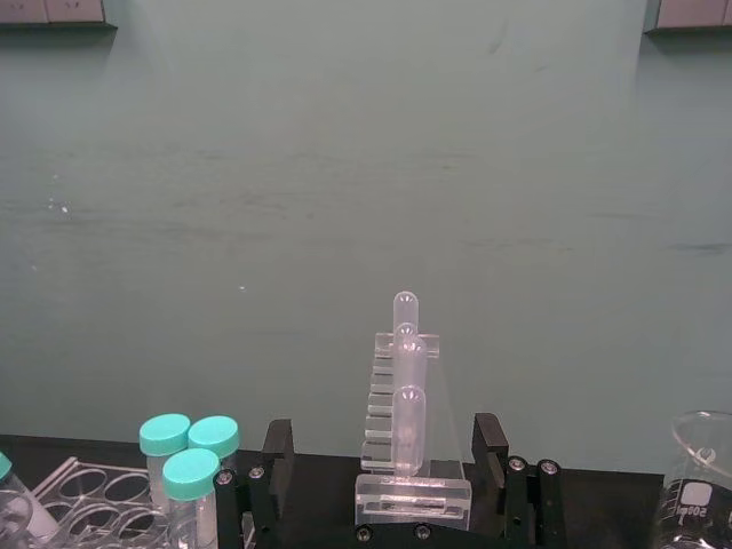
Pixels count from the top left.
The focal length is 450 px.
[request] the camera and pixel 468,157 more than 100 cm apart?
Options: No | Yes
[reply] No
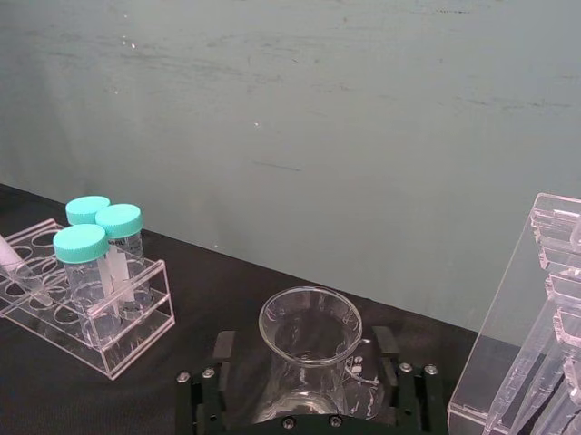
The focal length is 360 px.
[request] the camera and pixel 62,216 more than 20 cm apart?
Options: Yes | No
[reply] Yes
